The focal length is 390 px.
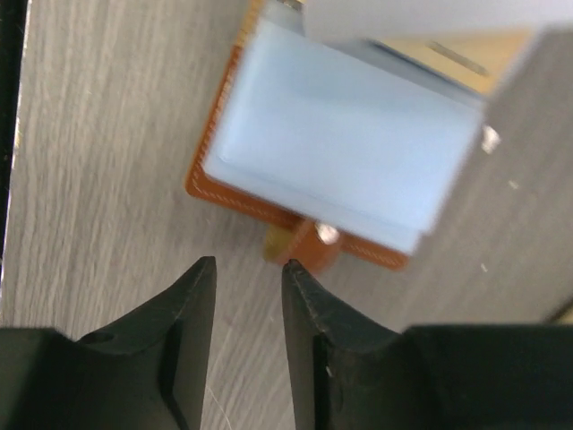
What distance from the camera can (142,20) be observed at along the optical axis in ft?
0.452

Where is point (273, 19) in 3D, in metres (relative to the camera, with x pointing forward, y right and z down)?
(0.129, -0.005, -0.065)

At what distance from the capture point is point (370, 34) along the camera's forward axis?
95 millimetres

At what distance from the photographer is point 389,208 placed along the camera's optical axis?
0.516ft

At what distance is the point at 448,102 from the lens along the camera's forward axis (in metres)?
0.153

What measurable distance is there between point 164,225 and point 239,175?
2.08 inches

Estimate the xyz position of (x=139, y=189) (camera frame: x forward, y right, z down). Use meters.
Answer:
(0.164, -0.064, -0.011)

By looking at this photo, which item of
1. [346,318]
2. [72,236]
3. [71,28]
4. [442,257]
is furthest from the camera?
[442,257]

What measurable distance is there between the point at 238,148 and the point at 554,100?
13.6cm

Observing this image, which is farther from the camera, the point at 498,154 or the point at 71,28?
the point at 498,154

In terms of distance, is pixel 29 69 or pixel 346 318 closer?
pixel 346 318

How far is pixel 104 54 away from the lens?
141 millimetres

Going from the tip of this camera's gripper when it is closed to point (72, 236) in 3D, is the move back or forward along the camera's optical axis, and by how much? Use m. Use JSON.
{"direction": "forward", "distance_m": 0.020}

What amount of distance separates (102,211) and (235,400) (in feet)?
0.441

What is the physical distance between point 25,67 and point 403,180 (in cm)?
15.2

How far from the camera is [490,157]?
0.588ft

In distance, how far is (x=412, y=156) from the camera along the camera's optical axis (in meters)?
0.156

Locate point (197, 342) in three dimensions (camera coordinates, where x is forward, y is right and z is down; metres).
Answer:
(0.105, -0.025, 0.035)

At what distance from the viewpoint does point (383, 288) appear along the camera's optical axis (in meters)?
0.202

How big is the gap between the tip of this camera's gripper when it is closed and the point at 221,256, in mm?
37

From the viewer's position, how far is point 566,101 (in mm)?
173

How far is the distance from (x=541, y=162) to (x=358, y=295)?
0.337ft

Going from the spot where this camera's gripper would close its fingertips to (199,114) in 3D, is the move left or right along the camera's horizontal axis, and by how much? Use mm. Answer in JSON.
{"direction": "left", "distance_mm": 20}

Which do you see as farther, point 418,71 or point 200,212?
point 200,212

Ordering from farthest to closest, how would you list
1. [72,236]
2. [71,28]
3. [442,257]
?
[442,257] → [72,236] → [71,28]

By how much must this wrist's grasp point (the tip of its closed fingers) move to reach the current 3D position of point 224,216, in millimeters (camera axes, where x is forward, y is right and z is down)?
(26, -13, -19)

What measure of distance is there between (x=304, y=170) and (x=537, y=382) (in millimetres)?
120
